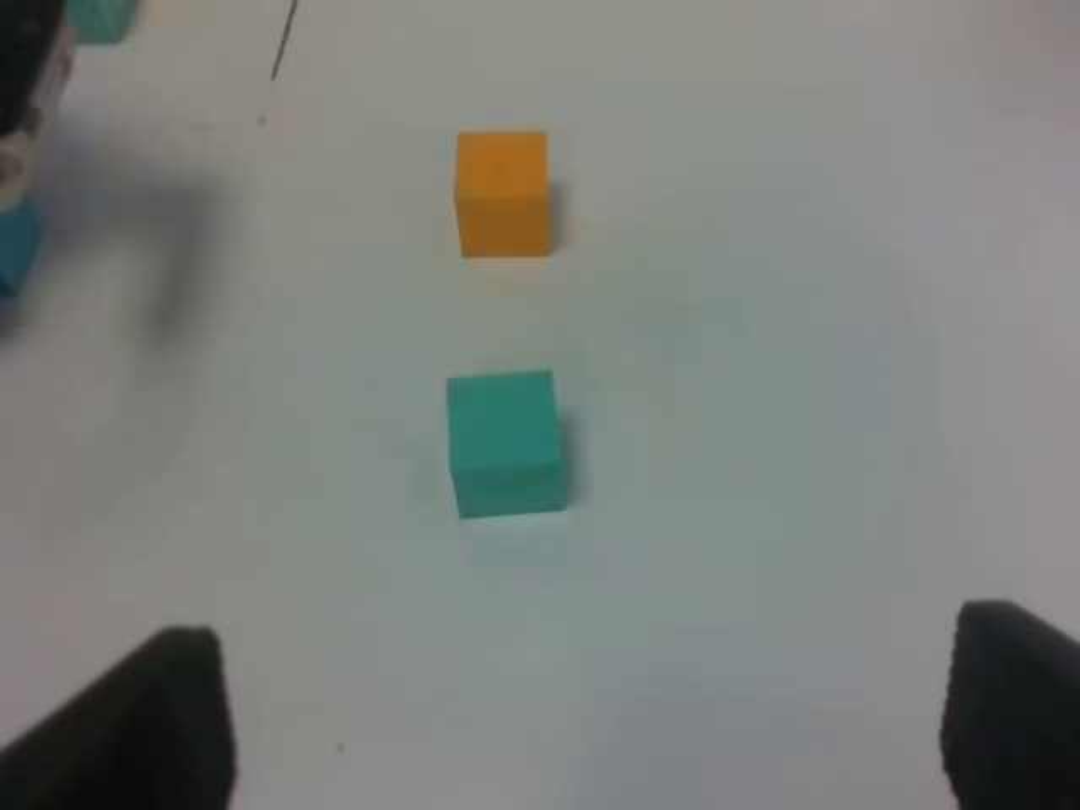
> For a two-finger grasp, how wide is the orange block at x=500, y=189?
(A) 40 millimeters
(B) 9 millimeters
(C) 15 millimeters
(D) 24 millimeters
(A) 40 millimeters
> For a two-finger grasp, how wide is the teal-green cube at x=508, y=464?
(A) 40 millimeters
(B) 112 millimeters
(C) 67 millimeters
(A) 40 millimeters
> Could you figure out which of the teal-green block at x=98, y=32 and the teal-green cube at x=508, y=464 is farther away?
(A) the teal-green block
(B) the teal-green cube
(A) the teal-green block
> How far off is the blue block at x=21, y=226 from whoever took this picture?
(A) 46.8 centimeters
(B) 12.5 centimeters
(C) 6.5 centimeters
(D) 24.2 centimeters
(A) 46.8 centimeters
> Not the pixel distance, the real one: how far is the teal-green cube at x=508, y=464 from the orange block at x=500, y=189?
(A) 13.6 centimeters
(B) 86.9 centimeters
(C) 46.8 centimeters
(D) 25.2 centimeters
(A) 13.6 centimeters
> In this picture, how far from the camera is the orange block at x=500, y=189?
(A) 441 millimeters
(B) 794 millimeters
(A) 441 millimeters
